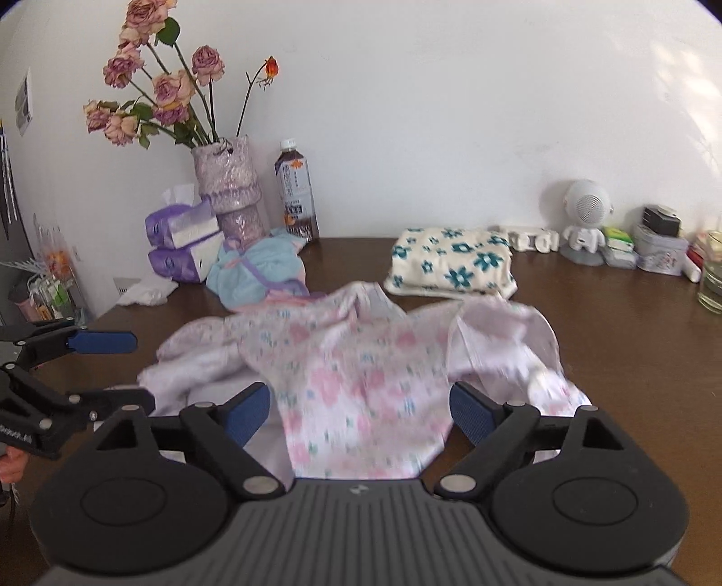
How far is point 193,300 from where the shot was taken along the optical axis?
1.696 feet

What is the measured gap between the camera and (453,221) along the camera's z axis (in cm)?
59.9

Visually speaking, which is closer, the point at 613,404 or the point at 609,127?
the point at 613,404

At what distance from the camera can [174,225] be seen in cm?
50.5

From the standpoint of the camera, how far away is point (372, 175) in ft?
1.990

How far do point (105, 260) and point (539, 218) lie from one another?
1582mm

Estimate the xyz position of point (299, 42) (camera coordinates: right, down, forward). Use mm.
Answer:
(-119, -510, 501)

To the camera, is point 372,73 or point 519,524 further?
point 372,73

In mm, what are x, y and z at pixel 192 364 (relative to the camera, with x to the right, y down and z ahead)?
(-175, 62, 314)

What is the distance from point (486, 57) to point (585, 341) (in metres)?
0.465

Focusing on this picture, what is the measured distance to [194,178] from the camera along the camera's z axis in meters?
0.768

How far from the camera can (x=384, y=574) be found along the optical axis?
0.035m

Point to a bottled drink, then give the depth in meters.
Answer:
[296, 194], 0.610 meters

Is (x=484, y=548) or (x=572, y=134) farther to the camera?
(x=572, y=134)

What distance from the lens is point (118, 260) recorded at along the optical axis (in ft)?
3.672

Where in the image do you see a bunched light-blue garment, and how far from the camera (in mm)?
(257, 275), 513 mm

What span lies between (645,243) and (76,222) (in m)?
1.975

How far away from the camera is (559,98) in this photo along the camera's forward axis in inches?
16.12

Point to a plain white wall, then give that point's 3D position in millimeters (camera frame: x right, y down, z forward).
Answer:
[429,90], at (117, -368, 488)

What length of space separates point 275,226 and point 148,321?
35.7 centimetres
